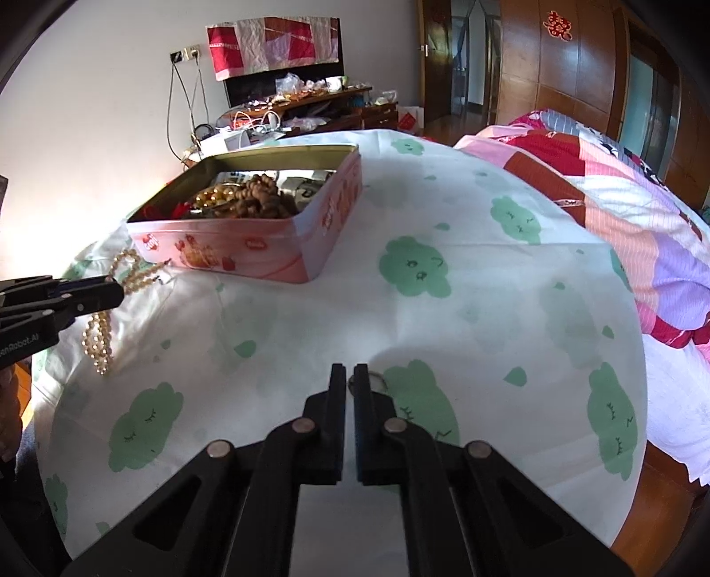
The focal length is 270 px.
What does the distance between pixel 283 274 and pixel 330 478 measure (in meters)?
0.132

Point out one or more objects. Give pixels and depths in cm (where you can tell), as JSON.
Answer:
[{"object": "tin", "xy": [266, 253], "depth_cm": 16.2}, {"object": "necklace", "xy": [100, 328]}, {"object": "small metal ring", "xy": [377, 382]}]

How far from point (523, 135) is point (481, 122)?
3.396 m

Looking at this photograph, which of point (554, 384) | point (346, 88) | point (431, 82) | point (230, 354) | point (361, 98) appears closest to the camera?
point (554, 384)

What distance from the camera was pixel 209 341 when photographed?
0.152 metres

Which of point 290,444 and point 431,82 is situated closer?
point 290,444

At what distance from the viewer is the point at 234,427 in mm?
117

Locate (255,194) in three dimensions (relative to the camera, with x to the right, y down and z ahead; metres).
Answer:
(-0.073, -0.087, 0.197)

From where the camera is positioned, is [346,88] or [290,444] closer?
[290,444]

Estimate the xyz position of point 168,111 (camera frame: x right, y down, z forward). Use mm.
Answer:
(-914, -986, 909)

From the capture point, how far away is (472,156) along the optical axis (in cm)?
29.0

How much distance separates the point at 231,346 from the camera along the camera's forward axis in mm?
148

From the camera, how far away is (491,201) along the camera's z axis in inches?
8.65

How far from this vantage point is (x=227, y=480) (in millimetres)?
57

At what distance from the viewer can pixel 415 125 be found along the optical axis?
222.1 cm

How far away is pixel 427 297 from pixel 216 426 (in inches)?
5.43

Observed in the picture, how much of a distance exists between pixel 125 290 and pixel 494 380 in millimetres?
249

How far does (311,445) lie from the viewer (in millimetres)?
74
